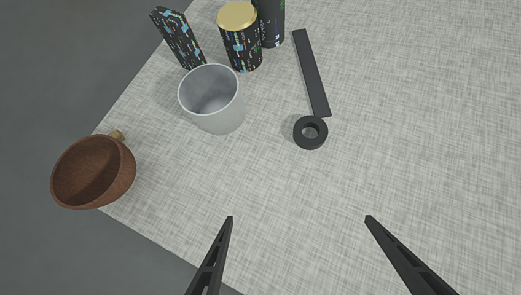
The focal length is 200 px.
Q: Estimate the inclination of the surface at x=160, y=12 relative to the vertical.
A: 90 deg
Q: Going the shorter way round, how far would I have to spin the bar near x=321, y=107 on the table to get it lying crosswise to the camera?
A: 83 deg
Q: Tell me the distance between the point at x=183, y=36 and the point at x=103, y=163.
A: 11.1 in
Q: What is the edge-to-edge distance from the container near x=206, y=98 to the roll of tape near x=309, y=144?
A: 3.9 in
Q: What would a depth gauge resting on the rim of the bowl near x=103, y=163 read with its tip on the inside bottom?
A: 2.5 in
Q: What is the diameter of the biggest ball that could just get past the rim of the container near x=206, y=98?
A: 3.9 in
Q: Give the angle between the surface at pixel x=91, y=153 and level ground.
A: 71 deg
